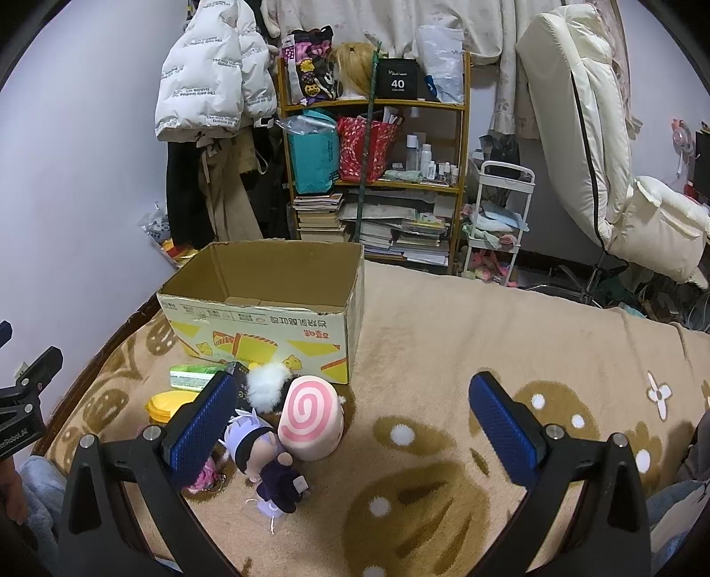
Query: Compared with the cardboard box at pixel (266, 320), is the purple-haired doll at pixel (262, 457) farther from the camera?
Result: no
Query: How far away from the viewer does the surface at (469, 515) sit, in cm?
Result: roughly 18.0 centimeters
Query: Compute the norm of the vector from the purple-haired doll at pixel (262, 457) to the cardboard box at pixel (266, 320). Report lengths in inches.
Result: roughly 5.2 inches
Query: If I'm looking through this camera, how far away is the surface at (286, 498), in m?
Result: roughly 0.177 meters
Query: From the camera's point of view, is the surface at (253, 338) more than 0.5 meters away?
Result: no
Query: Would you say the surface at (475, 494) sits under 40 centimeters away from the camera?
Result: yes
